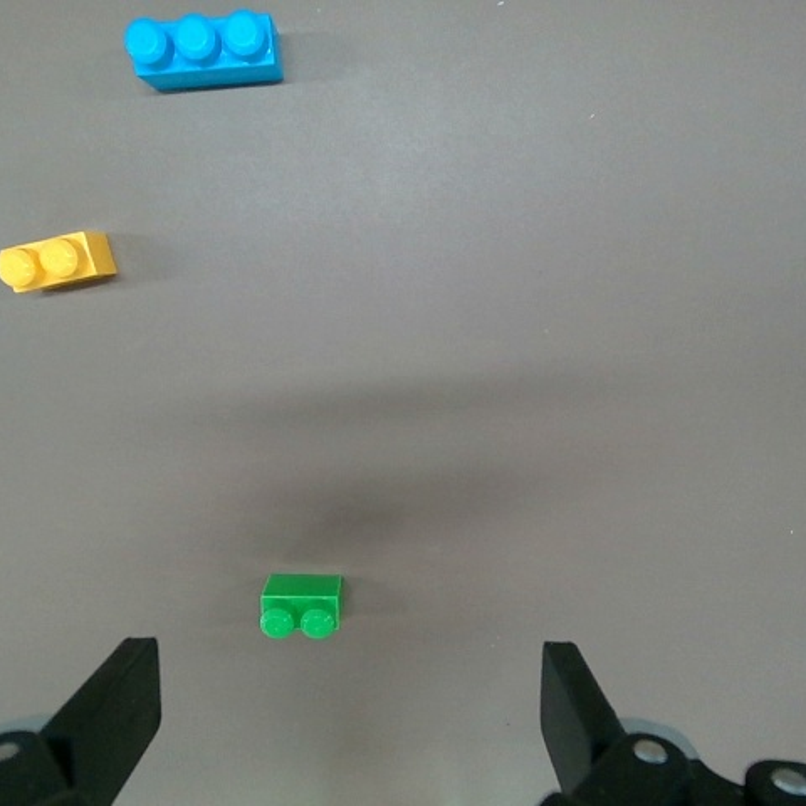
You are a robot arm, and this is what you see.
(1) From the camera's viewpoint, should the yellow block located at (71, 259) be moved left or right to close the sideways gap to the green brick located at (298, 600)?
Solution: right
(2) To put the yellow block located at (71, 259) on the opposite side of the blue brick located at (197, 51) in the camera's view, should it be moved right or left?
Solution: right
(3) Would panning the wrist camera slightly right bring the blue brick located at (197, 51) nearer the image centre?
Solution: no
